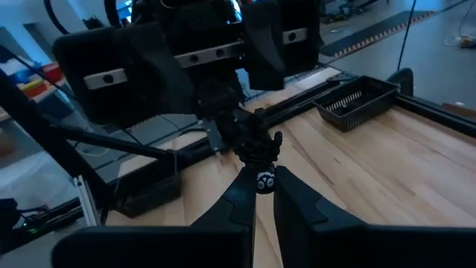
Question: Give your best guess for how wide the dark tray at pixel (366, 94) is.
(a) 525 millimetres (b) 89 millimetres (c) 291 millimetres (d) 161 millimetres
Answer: (d) 161 millimetres

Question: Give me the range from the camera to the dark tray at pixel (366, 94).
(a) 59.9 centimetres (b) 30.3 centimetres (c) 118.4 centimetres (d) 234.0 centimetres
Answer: (a) 59.9 centimetres

